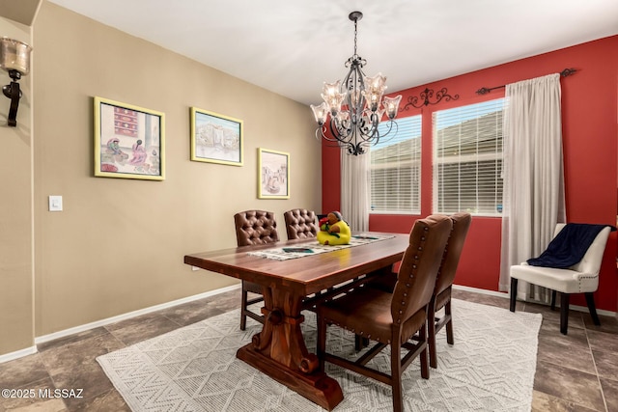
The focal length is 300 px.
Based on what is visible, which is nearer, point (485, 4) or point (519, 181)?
point (485, 4)

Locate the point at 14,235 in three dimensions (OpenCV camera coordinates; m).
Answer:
(-2.04, 0.21, 2.10)

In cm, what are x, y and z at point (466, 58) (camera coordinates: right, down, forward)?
(174, -163, 333)

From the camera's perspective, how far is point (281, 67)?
355 cm

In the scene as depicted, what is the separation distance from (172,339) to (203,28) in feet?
8.87

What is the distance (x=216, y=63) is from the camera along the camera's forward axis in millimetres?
3449

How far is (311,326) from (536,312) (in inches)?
87.7

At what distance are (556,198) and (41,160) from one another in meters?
4.66

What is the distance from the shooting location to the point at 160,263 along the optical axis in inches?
122

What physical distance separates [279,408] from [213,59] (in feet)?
11.0

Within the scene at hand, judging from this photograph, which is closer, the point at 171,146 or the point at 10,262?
the point at 10,262

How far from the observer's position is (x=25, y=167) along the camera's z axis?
7.04 ft

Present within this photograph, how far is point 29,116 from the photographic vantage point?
7.13ft

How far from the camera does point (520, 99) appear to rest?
3.30 metres

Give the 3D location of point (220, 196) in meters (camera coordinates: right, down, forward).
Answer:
(-1.07, -0.12, 3.67)

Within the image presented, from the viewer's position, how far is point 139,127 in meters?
2.90

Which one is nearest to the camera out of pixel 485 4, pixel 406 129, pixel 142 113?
pixel 485 4

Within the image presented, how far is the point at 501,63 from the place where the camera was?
346cm

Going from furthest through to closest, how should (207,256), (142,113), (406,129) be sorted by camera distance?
1. (406,129)
2. (142,113)
3. (207,256)

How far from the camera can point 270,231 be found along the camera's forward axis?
2900 mm

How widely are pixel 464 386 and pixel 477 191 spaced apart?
8.38 feet

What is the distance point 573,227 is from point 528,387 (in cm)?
193
